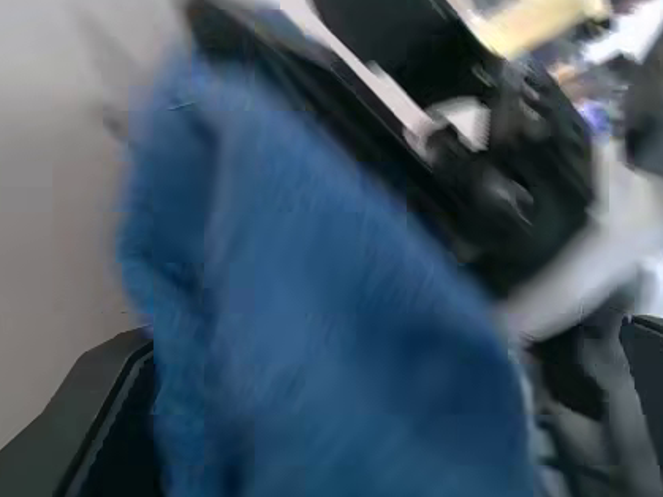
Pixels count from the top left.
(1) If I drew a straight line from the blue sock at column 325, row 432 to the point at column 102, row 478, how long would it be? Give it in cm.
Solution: The segment joining the blue sock at column 325, row 432 and the point at column 102, row 478 has a length of 2.5 cm.
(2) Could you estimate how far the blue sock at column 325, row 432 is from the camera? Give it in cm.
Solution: Looking through the camera, the blue sock at column 325, row 432 is about 7.1 cm away.
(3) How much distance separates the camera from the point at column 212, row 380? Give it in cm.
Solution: In this image, the depth of the point at column 212, row 380 is roughly 7.1 cm.
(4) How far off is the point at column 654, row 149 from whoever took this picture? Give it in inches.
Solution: In this image, the depth of the point at column 654, row 149 is roughly 4.8 in.
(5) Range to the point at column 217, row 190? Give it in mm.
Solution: Seen from the camera, the point at column 217, row 190 lies at a depth of 76 mm.
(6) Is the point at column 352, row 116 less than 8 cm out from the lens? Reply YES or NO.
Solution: NO
